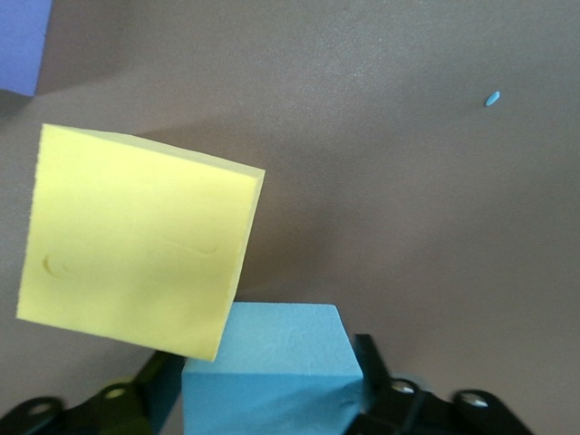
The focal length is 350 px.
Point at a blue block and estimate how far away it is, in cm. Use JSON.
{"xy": [273, 372], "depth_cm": 11.8}
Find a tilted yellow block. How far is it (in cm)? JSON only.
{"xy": [137, 246], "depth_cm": 10.2}
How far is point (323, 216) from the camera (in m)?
0.162
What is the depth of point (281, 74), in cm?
15.1
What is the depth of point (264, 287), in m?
0.167
